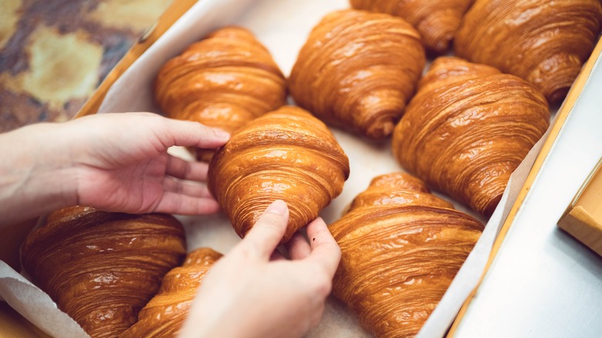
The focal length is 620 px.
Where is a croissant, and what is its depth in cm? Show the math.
Position in the image: (470, 130)
Edge pixels: (414, 173), (529, 83)
Apparent span = sqrt((529 - 414)^2 + (173 - 83)^2) = 146 px
Actual span: about 11.5 cm
Depth = focal length * actual span / apparent span = 620 * 11.5 / 146 = 48.8 cm
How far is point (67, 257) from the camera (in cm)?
48.3
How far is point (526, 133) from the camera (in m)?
0.485
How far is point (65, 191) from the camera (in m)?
0.463
